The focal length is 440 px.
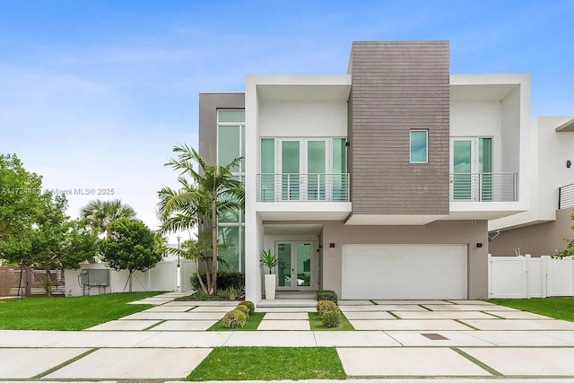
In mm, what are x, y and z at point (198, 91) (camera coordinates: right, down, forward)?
(-3715, -4225, 18391)

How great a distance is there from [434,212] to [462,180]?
2.77 meters

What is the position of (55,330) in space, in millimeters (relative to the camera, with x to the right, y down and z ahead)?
(-5004, 3000, 9438)

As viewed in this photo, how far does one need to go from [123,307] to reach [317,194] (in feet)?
23.4

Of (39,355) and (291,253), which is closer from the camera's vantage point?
(39,355)

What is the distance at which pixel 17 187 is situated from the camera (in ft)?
65.4

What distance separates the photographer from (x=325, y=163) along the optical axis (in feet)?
50.4

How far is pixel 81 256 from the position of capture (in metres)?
18.4

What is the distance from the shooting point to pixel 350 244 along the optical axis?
1592 cm

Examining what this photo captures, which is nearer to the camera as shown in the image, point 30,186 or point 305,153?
point 305,153

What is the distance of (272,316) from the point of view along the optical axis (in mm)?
11727

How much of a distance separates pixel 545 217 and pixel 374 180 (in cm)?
1090

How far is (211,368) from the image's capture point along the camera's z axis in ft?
20.6

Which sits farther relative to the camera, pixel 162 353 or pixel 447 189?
pixel 447 189

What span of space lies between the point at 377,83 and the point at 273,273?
888 cm

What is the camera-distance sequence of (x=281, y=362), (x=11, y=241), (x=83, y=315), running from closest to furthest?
(x=281, y=362)
(x=83, y=315)
(x=11, y=241)

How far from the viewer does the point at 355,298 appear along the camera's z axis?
51.8 ft

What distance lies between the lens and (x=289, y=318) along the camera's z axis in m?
11.2

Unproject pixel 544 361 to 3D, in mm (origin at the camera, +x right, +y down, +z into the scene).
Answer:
(3987, 2621, 6762)

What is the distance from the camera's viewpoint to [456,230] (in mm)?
15883

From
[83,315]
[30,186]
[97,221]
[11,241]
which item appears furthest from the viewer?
[97,221]

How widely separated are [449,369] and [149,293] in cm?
1502

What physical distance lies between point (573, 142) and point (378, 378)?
1852 cm
